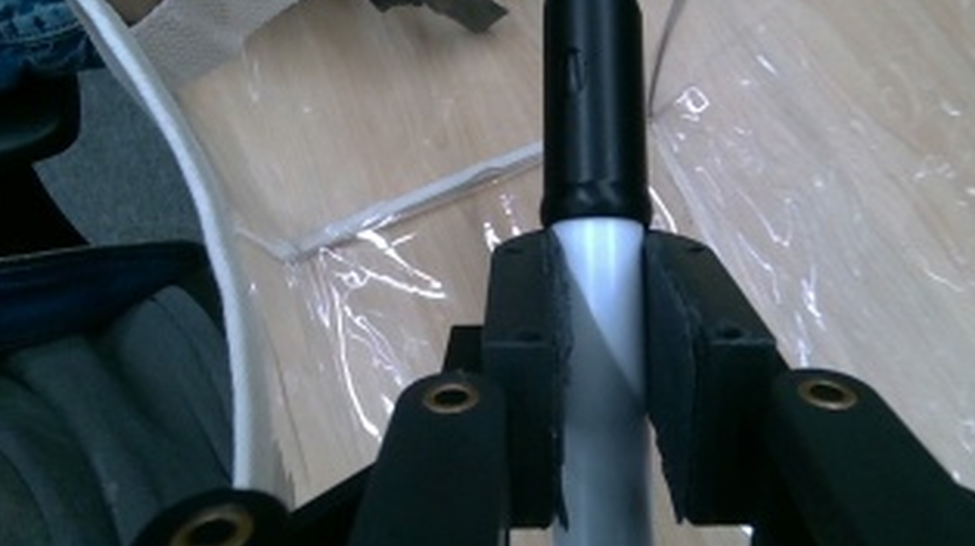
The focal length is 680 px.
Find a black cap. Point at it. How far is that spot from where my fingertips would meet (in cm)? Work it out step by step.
Where the fingertips would meet: at (592, 278), depth: about 11.2 cm
Black cap: at (597, 66), depth: about 12.2 cm
Forward = object depth - fingertip depth = 12.2 - 11.2 = 1.0 cm
Right of the fingertips: about 0.2 cm
Down from the fingertips: about -3.8 cm
Total distance = sqrt(forward^2 + right^2 + down^2) = sqrt(1.0^2 + 0.2^2 + (-3.8)^2) = 3.9 cm
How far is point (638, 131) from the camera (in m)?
0.123
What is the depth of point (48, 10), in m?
0.337
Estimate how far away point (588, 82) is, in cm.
12.1
